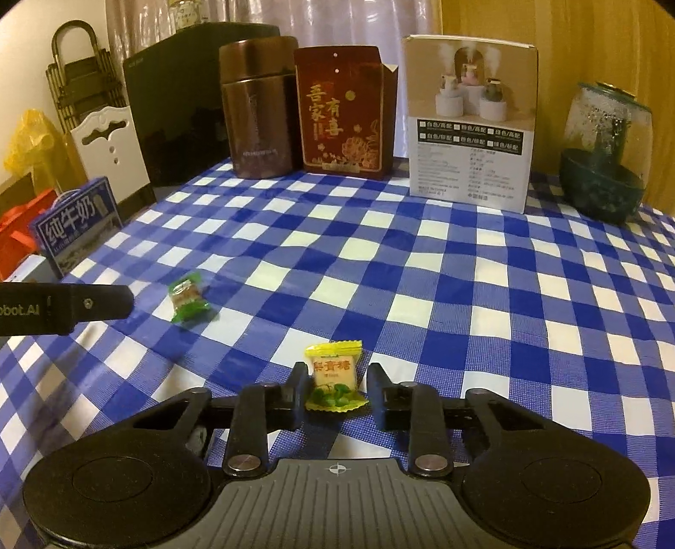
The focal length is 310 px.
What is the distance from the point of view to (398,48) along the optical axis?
0.982 meters

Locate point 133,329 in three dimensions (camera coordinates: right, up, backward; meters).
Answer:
(-0.152, -0.039, -0.200)

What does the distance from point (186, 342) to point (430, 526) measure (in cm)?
19.1

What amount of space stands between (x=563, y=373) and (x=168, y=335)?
257 mm

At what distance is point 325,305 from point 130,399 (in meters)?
0.143

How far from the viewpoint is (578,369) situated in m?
0.149

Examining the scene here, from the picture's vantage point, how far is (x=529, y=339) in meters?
0.174

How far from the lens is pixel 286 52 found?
0.333 metres

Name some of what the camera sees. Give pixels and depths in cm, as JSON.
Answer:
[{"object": "brown metal canister", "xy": [259, 107], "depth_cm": 36.1}, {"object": "red printed box", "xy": [342, 113], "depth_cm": 34.7}, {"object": "yellow-wrapped candy", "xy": [334, 376], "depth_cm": 15.7}, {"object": "white humidifier carton", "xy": [470, 121], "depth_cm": 27.1}]

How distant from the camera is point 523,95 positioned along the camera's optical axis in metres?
0.231

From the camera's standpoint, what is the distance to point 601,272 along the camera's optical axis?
0.217 metres

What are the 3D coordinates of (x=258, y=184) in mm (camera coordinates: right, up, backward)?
(-103, 119, -400)

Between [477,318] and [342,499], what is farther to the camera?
[477,318]

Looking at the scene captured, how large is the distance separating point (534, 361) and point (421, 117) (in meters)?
0.252

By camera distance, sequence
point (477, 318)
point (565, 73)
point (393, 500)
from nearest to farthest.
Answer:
1. point (393, 500)
2. point (477, 318)
3. point (565, 73)

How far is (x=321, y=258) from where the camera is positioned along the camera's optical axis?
25.7cm

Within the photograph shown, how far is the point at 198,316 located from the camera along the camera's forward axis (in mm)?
209

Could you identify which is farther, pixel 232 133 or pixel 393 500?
pixel 232 133
